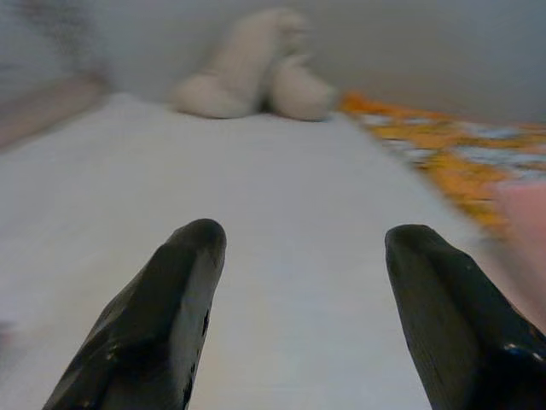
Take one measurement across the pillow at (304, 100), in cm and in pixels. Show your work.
Physical span ≈ 19.9 cm
Endpoints: (276, 67), (321, 120)
Span in pixels = √((321 − 276)² + (120 − 67)²) = 70 px
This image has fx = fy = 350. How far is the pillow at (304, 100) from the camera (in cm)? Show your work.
Depth = focal length × physical span / span in pixels = 350 × 19.9 / 70 = 99.5 cm
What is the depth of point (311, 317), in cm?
32.2
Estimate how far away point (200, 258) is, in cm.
8.0
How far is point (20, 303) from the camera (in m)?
0.305
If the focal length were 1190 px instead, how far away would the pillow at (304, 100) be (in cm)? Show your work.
Depth = focal length × physical span / span in pixels = 1190 × 19.9 / 70 = 338.3 cm
